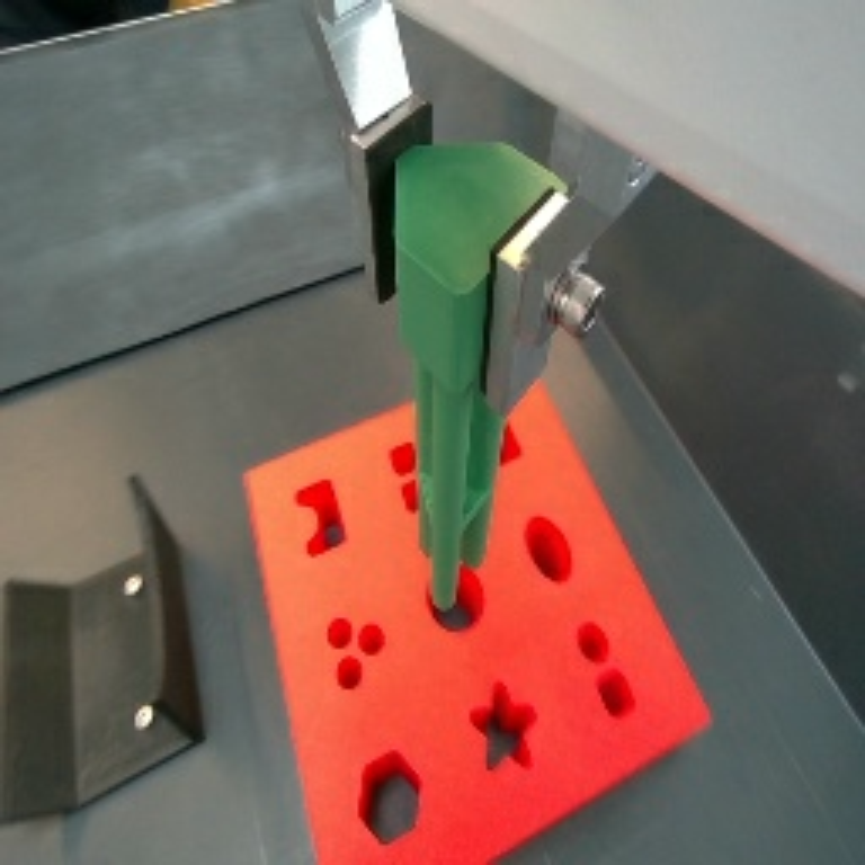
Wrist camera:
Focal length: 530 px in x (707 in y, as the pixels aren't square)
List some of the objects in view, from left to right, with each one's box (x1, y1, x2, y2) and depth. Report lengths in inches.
black angled bracket: [0, 476, 203, 821]; 14.0 in
red board with holes: [247, 389, 710, 865]; 12.4 in

